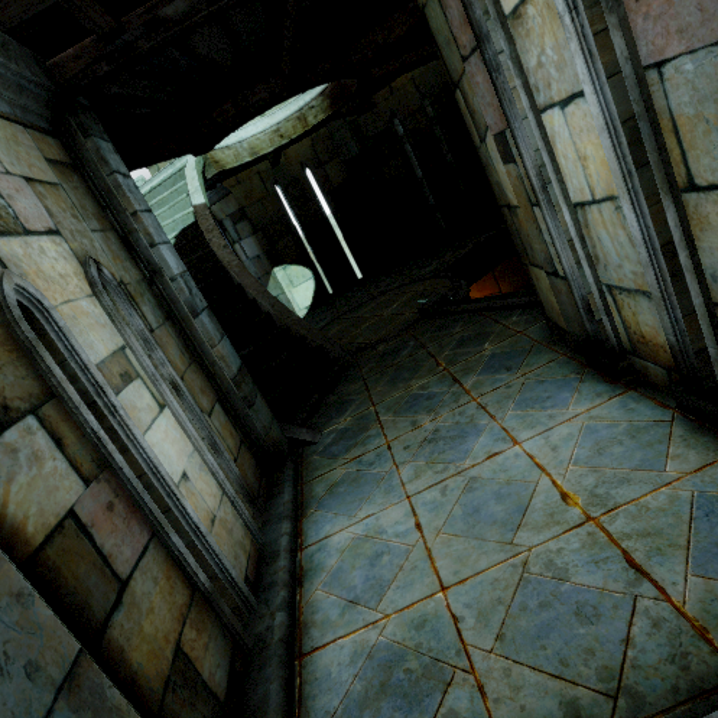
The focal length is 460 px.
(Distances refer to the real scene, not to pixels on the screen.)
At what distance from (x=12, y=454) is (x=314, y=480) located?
9.86ft

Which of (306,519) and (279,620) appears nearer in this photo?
(279,620)

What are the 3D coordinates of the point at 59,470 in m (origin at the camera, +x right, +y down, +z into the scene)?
(-1.36, 0.50, 2.05)

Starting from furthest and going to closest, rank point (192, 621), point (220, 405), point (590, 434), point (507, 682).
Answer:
1. point (220, 405)
2. point (590, 434)
3. point (192, 621)
4. point (507, 682)

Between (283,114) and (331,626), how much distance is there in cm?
933

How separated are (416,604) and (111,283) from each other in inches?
118

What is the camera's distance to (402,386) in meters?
5.59

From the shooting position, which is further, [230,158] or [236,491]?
[230,158]

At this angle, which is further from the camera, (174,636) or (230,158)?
(230,158)

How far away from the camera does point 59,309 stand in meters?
2.60

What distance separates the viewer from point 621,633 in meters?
2.17

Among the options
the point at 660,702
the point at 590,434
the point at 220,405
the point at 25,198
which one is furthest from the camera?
the point at 220,405

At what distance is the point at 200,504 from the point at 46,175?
2.61m

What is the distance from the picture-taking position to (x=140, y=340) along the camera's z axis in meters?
3.42

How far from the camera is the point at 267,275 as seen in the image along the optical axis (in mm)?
12805

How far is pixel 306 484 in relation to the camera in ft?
15.0

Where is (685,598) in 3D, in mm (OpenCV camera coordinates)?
(1434, 1054, 2183)

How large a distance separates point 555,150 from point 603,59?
769 millimetres

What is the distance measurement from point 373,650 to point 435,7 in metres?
4.63

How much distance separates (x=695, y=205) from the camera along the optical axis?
2321 millimetres

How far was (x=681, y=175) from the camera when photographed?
7.56ft

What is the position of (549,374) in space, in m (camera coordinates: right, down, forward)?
(1.72, 0.13, 4.32)

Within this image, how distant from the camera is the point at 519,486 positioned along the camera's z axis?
128 inches
